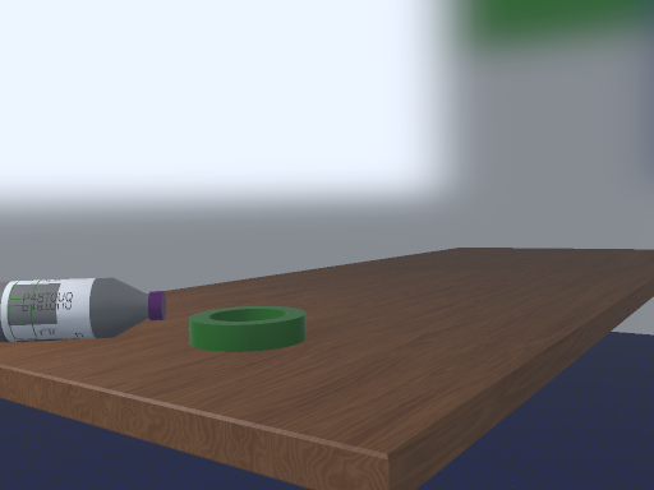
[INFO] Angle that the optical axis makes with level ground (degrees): 3
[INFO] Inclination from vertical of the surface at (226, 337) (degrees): 0
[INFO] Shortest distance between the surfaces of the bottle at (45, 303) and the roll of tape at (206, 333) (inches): 1.3
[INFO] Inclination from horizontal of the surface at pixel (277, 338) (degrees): 90
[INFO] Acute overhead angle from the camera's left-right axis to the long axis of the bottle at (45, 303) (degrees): 6
